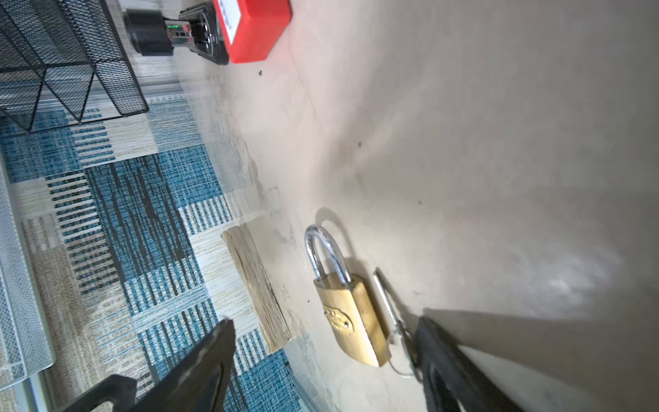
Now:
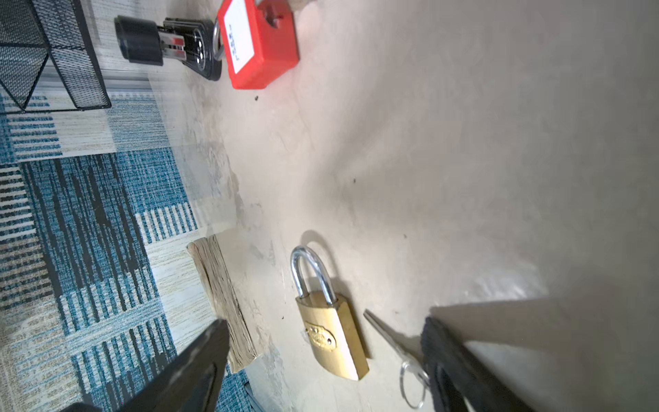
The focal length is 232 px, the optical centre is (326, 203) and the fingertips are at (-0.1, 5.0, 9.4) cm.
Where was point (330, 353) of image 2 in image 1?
[348, 337]
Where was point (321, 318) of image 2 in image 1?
[337, 300]
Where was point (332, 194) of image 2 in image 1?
[339, 165]
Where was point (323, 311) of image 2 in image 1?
[338, 293]
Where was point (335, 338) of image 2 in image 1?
[352, 321]
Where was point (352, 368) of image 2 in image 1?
[371, 353]
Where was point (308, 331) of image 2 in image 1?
[327, 314]
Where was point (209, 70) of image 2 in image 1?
[217, 54]
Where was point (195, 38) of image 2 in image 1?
[202, 24]
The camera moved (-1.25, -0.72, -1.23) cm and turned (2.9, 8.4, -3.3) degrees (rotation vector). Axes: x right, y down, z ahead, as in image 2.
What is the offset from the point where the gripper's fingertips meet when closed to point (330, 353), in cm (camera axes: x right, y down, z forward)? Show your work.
Same point in image 1: (348, 337)
Lens distortion: small
Corrected for the turn = (348, 337) rotated by (-2.9, -8.4, 3.3) degrees = (306, 353)
Shift in x = 306 - 330 = -24 px
Pixels from centre = 306 - 326 = -20 px
Depth = (focal length * move right - pixels from centre * move ahead) / shift = (232 * (-1.25) - (-20) * (-1.23)) / (-24) = (-290 - 24.6) / (-24) = -314.6 / (-24) = 13.1 cm
Right of the camera ≈ 0.2 cm
Down from the camera ≈ 7.9 cm
Offset = (right, down, depth) - fingertips = (0.2, 7.9, 13.1) - (-0.1, 5.0, 9.4) = (0.3, 2.9, 3.7) cm
Between the fingers? no
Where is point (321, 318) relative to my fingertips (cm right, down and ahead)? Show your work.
Same point in image 1: (337, 300)
Lens distortion: small
Corrected for the turn = (337, 300) rotated by (-2.9, -8.4, 3.3) degrees = (297, 314)
Shift in x = 297 - 321 = -24 px
Pixels from centre = 297 - 326 = -29 px
Depth = (focal length * move right - pixels from centre * move ahead) / shift = (232 * (-1.25) - (-29) * (-1.23)) / (-24) = (-290 - 35.67) / (-24) = -325.67 / (-24) = 13.6 cm
Right of the camera ≈ -0.3 cm
Down from the camera ≈ 6.3 cm
Offset = (right, down, depth) - fingertips = (-0.3, 6.3, 13.6) - (-0.1, 5.0, 9.4) = (-0.2, 1.3, 4.2) cm
Between the fingers? no
